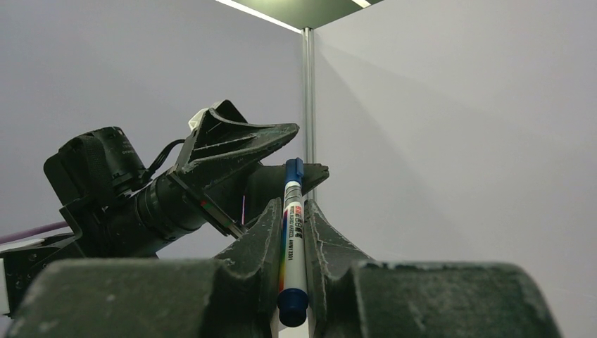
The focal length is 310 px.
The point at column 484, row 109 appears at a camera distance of 26 in.
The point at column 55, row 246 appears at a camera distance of 10 in.
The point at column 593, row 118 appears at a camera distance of 21 in.
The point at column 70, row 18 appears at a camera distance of 23 in.
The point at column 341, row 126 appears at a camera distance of 37 in.
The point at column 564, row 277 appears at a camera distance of 23 in.
